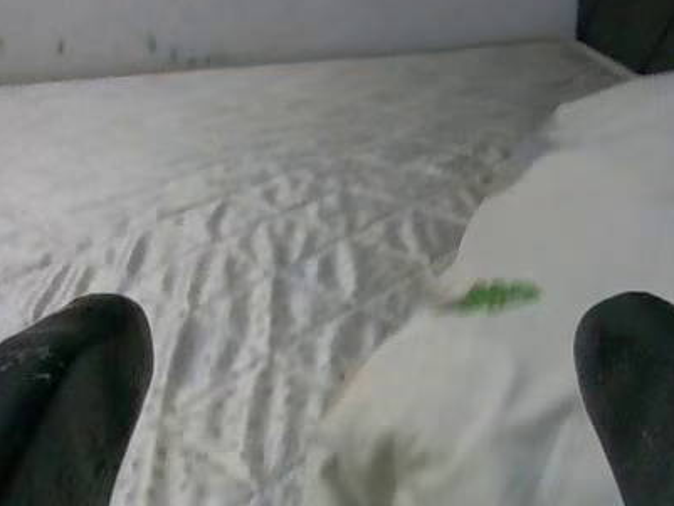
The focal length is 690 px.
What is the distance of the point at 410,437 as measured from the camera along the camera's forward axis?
0.284 metres

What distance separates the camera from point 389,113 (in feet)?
3.338

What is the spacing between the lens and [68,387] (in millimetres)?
70

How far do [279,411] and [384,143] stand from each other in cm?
52.5

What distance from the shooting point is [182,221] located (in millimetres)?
736

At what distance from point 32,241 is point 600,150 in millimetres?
566

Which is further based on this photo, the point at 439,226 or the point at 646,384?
the point at 439,226

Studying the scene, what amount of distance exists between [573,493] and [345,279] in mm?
375

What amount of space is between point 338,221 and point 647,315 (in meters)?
0.624

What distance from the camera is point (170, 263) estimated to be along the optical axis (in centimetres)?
65.6

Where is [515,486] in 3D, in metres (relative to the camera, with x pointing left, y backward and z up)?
(-0.067, -0.254, -0.088)

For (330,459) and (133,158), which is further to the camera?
(133,158)

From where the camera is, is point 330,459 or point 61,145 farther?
point 61,145

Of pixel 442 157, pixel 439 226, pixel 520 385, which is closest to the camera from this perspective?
pixel 520 385

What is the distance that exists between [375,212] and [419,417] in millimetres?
456

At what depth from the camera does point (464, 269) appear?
0.371 m

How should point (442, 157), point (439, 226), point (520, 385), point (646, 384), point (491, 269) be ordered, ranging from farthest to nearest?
point (442, 157)
point (439, 226)
point (491, 269)
point (520, 385)
point (646, 384)

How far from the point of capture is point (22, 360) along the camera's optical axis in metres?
0.072

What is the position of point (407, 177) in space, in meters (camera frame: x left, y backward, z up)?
(-0.082, -0.806, 0.087)

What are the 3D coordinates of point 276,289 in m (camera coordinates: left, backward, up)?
(0.053, -0.599, -0.033)

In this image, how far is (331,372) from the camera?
1.613 feet

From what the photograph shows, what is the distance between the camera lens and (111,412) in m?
0.086

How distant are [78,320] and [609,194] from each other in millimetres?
340
